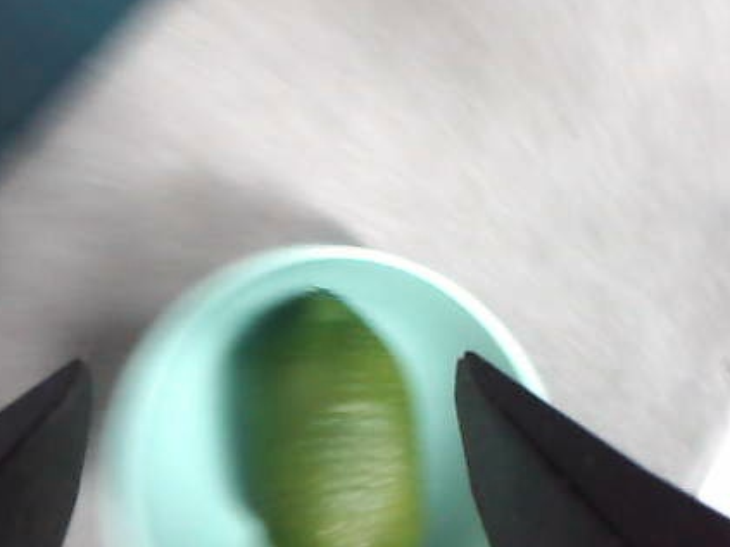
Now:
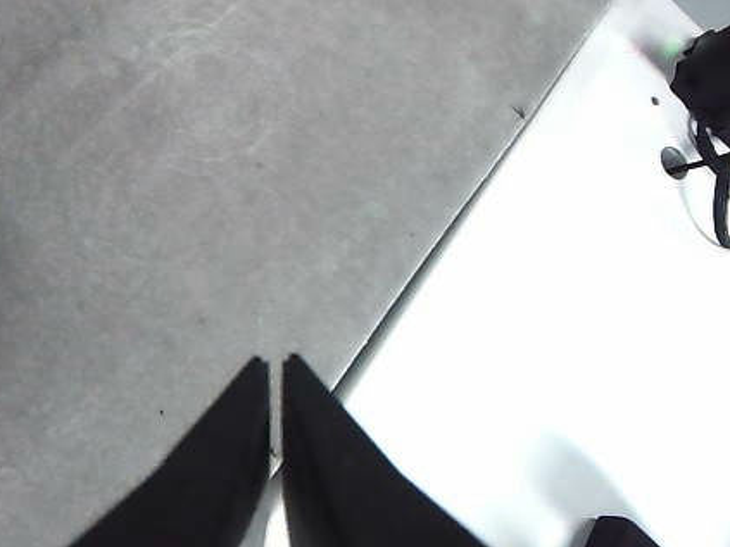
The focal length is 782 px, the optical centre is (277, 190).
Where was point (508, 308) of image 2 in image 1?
out of view
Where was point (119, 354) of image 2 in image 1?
out of view
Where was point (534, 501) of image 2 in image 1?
out of view
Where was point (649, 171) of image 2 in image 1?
out of view
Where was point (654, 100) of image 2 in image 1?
out of view
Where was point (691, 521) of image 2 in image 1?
out of view
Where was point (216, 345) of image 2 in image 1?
out of view
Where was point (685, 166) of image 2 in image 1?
out of view
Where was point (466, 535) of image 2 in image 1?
on the gripper
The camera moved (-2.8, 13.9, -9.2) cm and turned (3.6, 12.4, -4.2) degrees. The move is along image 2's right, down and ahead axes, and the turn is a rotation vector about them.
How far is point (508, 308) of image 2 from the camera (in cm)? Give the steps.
Same point in image 1: out of view, so can't triangulate
Depth ≈ 37.2 cm
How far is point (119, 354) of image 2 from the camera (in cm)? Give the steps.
Same point in image 1: out of view, so can't triangulate
Depth ≈ 29.5 cm
